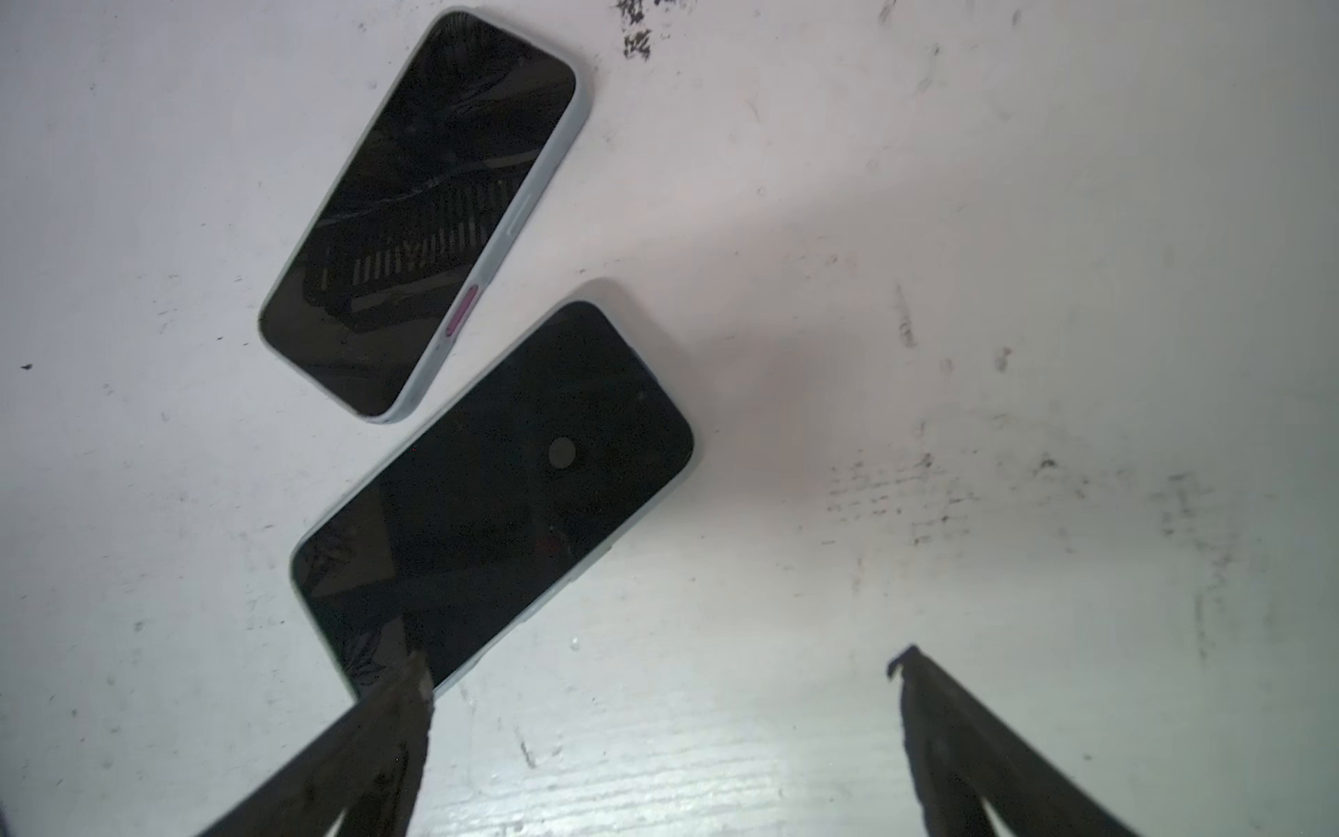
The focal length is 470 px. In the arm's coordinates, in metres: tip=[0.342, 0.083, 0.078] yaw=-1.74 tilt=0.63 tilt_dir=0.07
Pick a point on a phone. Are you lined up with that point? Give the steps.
Phone: pixel (467, 141)
Spot straight below the gripper: (702, 603)
Offset right in the picture ≈ -0.090 m
Offset up in the picture ≈ 0.161 m
Picture right, in the arm's axes = (cos(yaw), sin(yaw)) = (cos(-1.74), sin(-1.74)) = (-0.168, -0.986)
Picture up, in the arm's axes = (-sin(yaw), cos(yaw)) = (0.986, -0.168)
Move = offset right × picture right + offset up × picture up = -0.090 × (-0.168, -0.986) + 0.161 × (0.986, -0.168) = (0.174, 0.062) m
New position = tip + move = (0.342, 0.083) + (0.174, 0.062) = (0.516, 0.145) m
Distance to move = √(0.174² + 0.062²) = 0.185 m
Lined up (within 0.02 m)? 0.185 ≥ 0.02, so no
